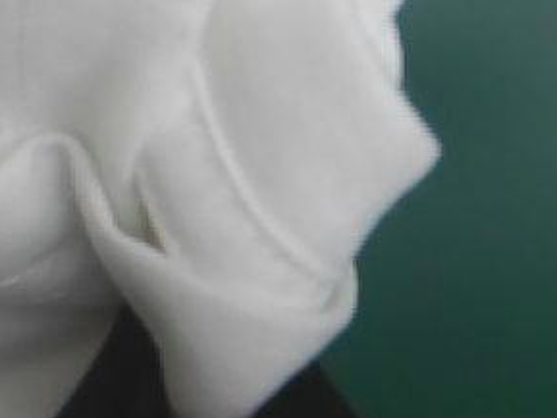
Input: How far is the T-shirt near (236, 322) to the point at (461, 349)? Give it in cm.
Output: Straight line: 6.7 cm.
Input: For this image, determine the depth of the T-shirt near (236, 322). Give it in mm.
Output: I'd estimate 106 mm.
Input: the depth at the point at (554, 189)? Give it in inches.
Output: It's roughly 6.0 in from the lens.
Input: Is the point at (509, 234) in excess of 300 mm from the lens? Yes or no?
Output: no
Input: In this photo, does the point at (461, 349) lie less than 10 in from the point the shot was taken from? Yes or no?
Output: yes
